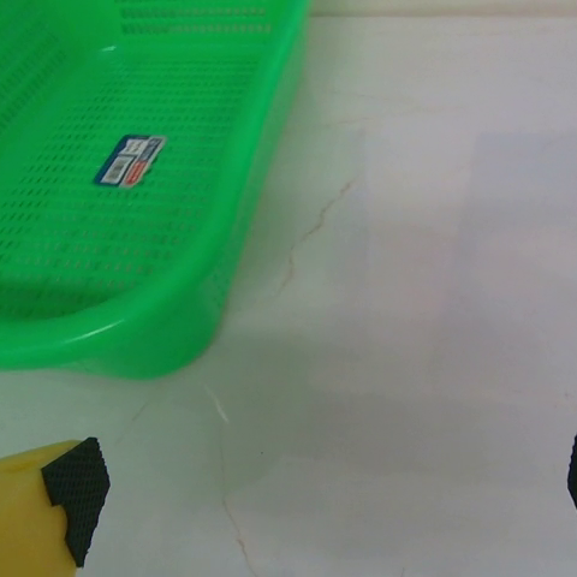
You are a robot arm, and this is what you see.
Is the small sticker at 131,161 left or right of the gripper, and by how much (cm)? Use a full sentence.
Centering the tool tip on the small sticker at 131,161 calls for a sideways translation of 14.1 cm left.
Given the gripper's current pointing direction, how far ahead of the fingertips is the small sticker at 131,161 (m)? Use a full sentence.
To be level with the small sticker at 131,161, the gripper must still advance 0.267 m.
